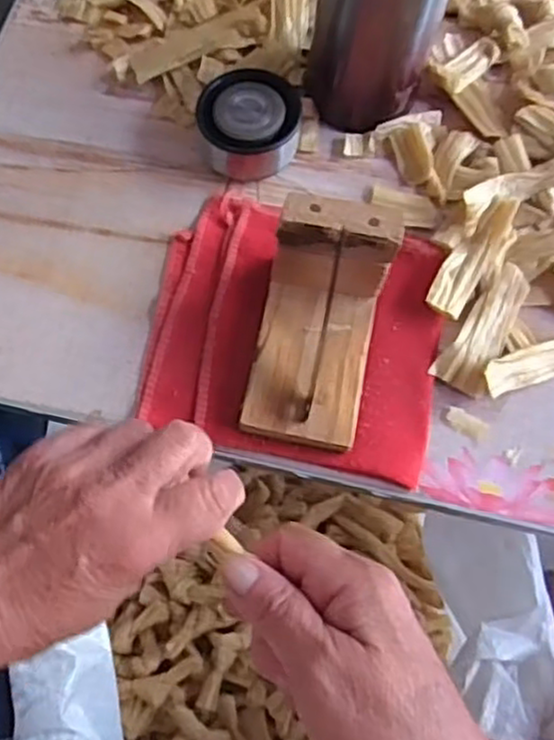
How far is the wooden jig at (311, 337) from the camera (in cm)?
37.5
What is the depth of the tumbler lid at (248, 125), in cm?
45.2
